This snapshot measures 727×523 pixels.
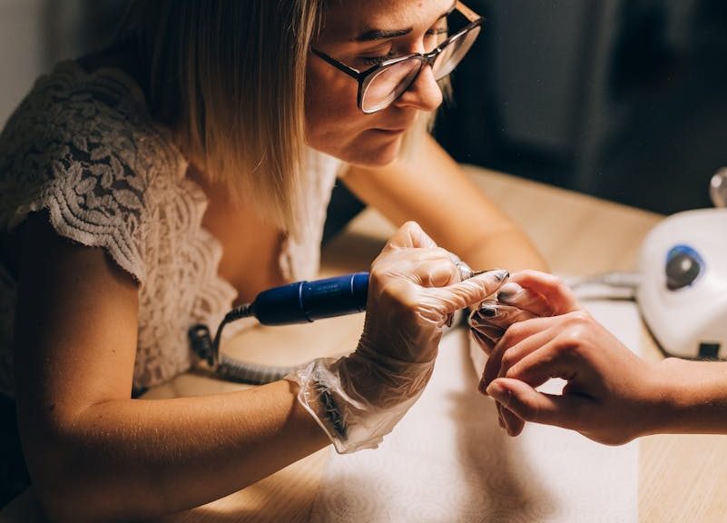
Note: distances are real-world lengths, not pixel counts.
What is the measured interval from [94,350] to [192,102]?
28 cm

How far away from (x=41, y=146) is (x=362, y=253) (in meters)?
0.55

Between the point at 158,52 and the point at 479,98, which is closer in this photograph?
the point at 158,52

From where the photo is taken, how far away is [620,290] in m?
1.13

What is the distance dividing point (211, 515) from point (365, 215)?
2.15 feet

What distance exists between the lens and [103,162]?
0.82 meters

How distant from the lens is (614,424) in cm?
73

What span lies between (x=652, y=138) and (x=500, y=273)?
3.03 ft

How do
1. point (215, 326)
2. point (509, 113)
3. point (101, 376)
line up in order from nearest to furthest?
point (101, 376) → point (215, 326) → point (509, 113)

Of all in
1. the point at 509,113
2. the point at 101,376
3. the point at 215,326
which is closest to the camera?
the point at 101,376

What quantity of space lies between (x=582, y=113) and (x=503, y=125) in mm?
128

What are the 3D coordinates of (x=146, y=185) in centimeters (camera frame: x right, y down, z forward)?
(-23, -8, 85)

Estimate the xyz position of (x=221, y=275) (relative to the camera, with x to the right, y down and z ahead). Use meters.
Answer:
(-0.19, 0.02, 1.07)

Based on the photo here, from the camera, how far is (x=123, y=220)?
812 millimetres

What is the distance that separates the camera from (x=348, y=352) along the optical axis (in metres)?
1.03

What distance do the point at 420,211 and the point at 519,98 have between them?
24 centimetres

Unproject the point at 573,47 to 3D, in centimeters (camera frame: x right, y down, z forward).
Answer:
(31, -31, 117)

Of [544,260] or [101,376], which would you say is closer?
[101,376]

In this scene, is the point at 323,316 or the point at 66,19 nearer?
the point at 323,316

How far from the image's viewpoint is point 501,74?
50.3 inches

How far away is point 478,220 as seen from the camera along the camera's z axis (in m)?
1.15

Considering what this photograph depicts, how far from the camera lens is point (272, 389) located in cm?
79

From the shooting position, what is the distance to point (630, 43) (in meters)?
1.38
